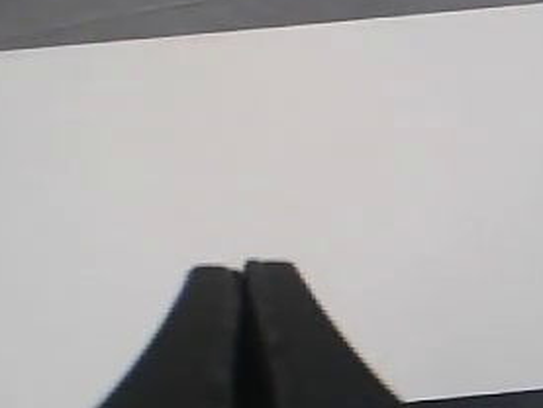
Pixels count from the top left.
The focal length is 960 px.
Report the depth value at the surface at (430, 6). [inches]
42.5 inches
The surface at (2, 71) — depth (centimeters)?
58.3 centimeters
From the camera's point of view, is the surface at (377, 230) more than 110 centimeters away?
no
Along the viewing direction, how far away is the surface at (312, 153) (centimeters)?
51.0 centimeters
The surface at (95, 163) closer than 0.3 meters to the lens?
no
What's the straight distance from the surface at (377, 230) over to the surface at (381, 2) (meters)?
0.652 meters
